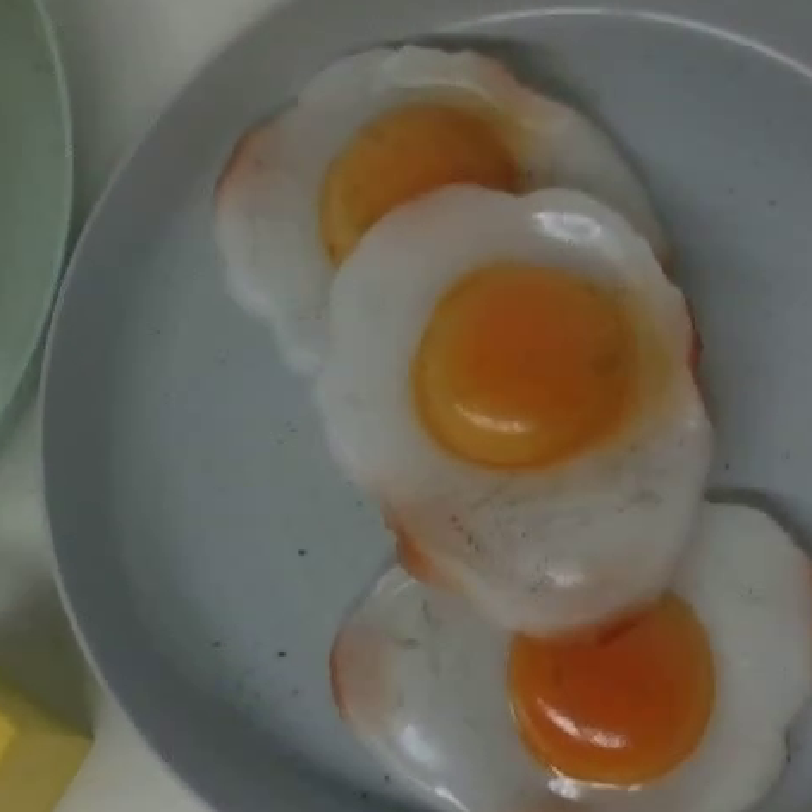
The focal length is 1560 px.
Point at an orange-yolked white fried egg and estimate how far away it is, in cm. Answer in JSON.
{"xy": [413, 121], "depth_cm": 30.5}
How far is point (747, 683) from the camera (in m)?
0.278
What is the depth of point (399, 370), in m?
0.288
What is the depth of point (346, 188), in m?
0.305
